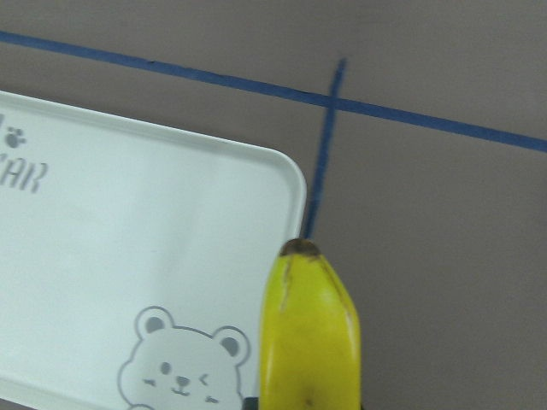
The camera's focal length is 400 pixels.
I'm trying to figure out if the spot at column 489, row 336 or the spot at column 301, row 307 is closer to the camera. Which? -> the spot at column 301, row 307
For this image, determine the depth of the spot at column 461, row 125. Use meters. -> about 0.328 m
how far away is the spot at column 61, row 259 from the camera in this shot
Use meters. -> about 0.328 m
Depth reading at the spot at column 507, row 387, in meters? -> about 0.308 m
Looking at this photo, what's the depth of the spot at column 532, row 14, in meters? -> about 0.337 m
